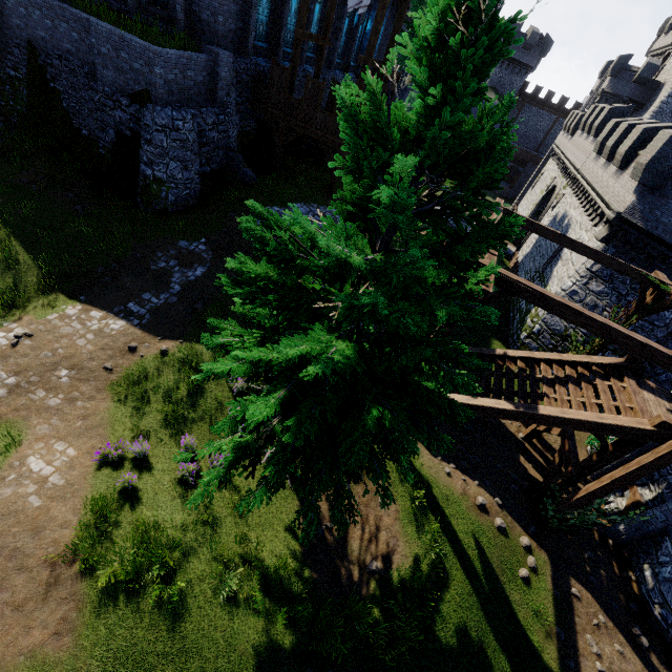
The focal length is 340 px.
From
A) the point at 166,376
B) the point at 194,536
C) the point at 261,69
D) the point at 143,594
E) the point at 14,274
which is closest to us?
the point at 143,594

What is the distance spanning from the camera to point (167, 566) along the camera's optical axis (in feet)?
24.5

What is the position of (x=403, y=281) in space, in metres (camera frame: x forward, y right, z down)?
(3.61, 0.73, -0.58)

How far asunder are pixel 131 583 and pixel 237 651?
2643 millimetres

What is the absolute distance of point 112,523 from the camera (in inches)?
310

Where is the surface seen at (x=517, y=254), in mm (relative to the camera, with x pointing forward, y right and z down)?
(29688, 16003, -7190)

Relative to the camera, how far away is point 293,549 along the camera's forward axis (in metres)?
8.73

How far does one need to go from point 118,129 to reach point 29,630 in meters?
18.2

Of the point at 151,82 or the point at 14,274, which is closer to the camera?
the point at 14,274

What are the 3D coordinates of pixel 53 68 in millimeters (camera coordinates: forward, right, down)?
(15625, -13159, -12427)

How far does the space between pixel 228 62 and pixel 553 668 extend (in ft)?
83.0

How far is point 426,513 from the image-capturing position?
32.4 feet

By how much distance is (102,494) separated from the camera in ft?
25.8

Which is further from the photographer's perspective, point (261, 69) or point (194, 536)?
point (261, 69)

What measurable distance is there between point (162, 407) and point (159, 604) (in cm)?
523

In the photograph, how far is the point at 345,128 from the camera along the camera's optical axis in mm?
3816

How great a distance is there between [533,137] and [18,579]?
221ft

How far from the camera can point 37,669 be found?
6035 mm

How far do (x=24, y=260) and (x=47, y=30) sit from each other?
1067 centimetres

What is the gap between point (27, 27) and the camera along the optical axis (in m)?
15.2

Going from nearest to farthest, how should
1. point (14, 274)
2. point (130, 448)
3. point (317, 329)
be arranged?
point (317, 329), point (130, 448), point (14, 274)

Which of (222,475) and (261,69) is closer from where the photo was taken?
(222,475)

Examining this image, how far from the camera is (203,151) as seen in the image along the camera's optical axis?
16656 millimetres
